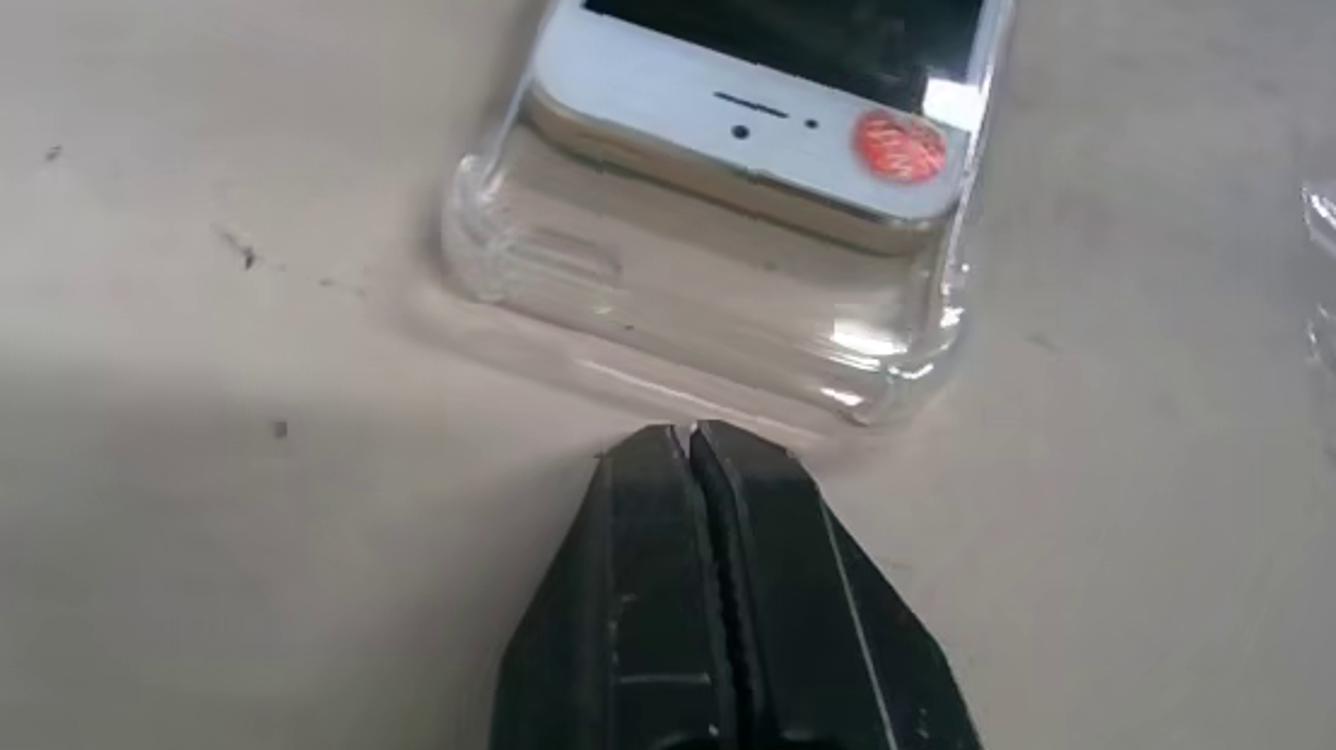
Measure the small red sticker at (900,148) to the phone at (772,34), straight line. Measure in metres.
The segment joining the small red sticker at (900,148) and the phone at (772,34) has a length of 0.021 m.
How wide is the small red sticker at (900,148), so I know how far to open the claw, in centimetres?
The small red sticker at (900,148) is roughly 1.1 cm across.
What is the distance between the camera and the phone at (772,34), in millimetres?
The distance from the camera to the phone at (772,34) is 114 mm.
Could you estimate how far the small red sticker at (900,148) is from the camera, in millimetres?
From where the picture was taken, the small red sticker at (900,148) is about 109 mm away.
